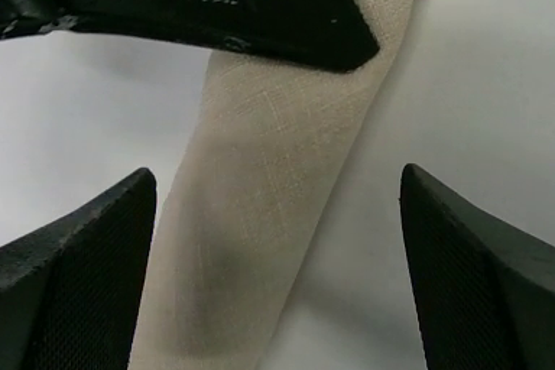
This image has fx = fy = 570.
What is the distance that the fingertips are from the napkin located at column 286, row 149? Round it.
1 centimeter.
